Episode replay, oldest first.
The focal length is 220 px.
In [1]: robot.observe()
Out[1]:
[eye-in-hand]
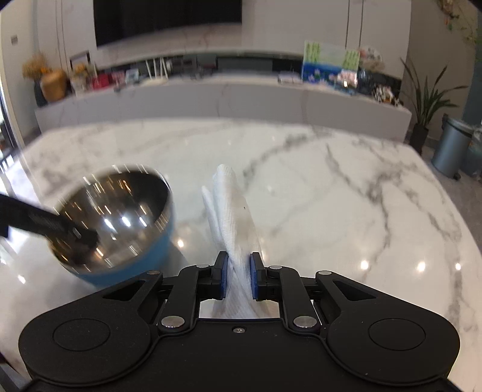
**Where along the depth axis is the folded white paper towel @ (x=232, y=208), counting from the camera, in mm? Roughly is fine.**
Approx. 138 millimetres.

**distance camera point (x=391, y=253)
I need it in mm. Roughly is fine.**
Approx. 222 millimetres.

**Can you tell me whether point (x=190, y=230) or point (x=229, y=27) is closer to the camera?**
Point (x=190, y=230).

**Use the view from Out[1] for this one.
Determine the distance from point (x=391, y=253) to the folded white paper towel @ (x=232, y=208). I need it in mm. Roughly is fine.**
Approx. 213 millimetres.

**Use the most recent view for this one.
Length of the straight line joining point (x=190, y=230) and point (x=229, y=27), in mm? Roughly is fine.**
Approx. 1528 millimetres.

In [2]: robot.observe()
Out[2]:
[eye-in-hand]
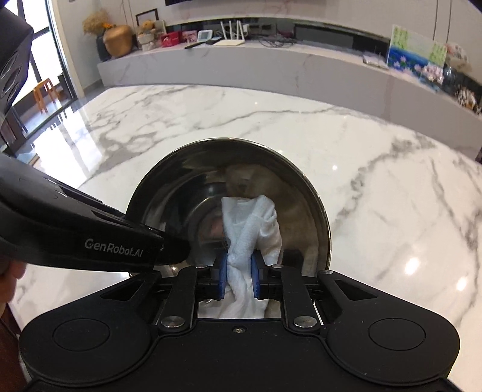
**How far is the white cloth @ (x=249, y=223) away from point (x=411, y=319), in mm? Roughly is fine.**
Approx. 99 millimetres.

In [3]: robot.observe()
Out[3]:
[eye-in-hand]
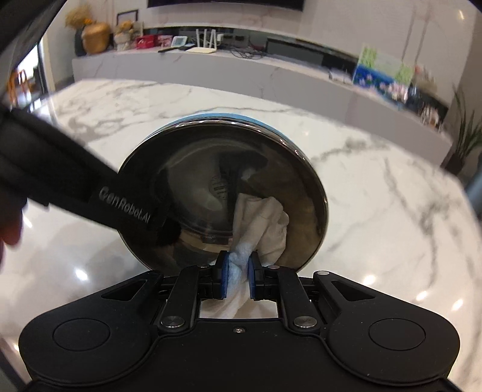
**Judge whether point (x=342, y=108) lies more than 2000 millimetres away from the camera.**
No.

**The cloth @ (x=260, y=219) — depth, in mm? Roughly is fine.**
Approx. 136 millimetres.

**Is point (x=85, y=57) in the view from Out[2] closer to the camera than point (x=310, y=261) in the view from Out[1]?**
No.

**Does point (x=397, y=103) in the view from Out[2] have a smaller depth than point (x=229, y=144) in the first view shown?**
No.

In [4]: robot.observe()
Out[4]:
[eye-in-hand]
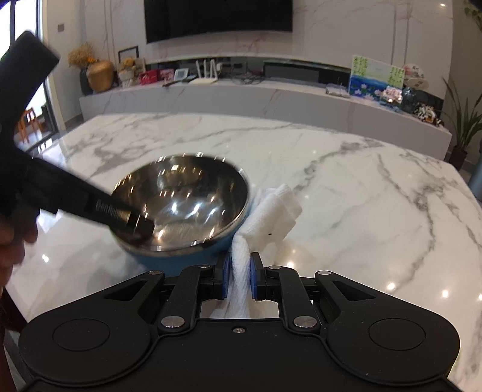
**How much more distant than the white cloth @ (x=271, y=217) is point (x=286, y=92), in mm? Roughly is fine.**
Approx. 1112 millimetres.

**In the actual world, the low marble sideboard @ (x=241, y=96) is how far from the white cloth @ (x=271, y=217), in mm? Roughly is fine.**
Approx. 1412 millimetres.

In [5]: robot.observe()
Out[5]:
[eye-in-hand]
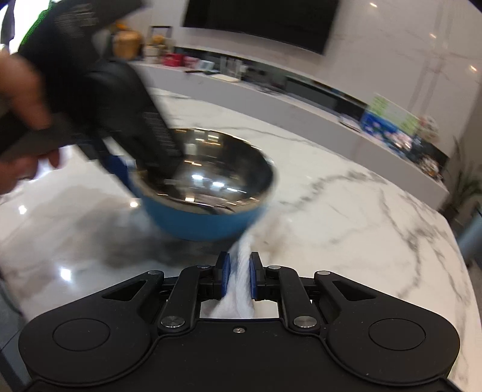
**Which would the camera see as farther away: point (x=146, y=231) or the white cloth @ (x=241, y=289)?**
Point (x=146, y=231).

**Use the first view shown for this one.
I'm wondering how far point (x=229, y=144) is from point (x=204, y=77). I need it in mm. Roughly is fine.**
Approx. 1217 millimetres.

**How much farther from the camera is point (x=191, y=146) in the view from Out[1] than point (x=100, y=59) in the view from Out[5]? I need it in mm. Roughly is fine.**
319 millimetres.

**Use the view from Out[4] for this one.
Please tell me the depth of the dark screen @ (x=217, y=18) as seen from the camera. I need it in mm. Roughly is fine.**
Approx. 1186 millimetres.

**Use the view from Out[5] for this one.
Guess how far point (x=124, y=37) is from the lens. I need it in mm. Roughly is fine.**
Approx. 1545 millimetres.

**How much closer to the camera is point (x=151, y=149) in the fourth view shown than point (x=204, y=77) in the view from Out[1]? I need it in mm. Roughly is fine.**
939 millimetres.

